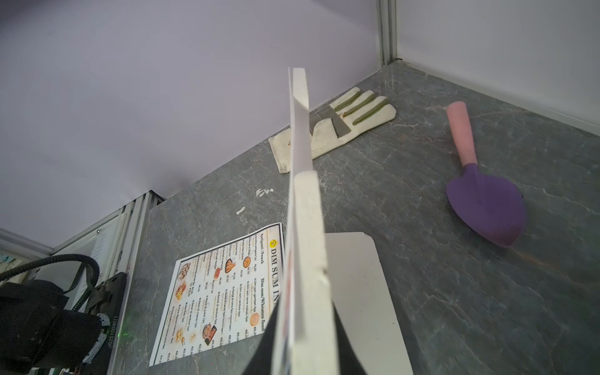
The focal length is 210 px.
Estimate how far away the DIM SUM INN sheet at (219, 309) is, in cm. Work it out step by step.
Actual size ≈ 14.9 cm
Edge pixels: (202, 251), (230, 342)
Apparent size = √((230 − 202)² + (342 − 251)²) = 95 px
Distance = focal length × actual size ÷ apparent size = 210 × 14.9 ÷ 95 = 32.9 cm
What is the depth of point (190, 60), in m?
0.417
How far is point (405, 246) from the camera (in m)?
0.259
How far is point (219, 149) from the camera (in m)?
0.530
